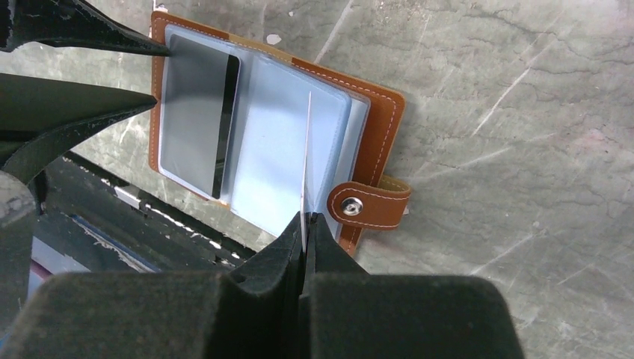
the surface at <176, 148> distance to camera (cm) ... 20.4
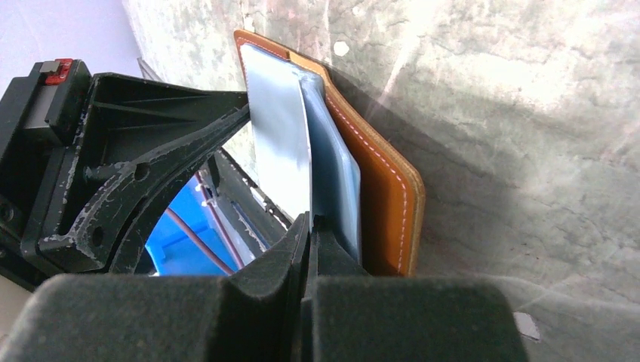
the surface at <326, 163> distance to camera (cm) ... 12.8
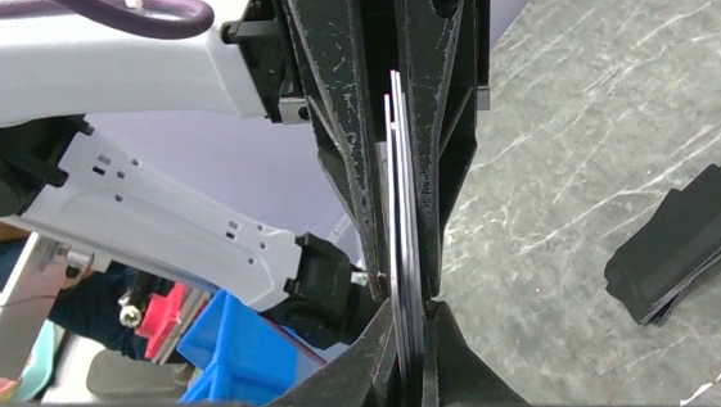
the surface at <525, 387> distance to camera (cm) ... 40.3
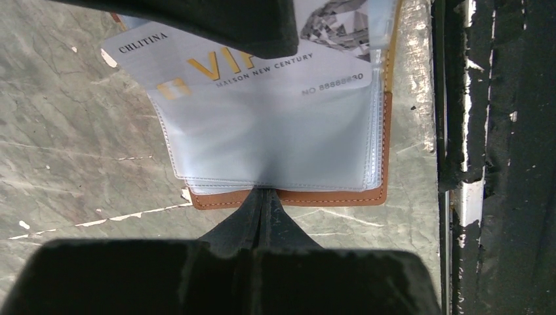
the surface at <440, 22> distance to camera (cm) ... 10.7
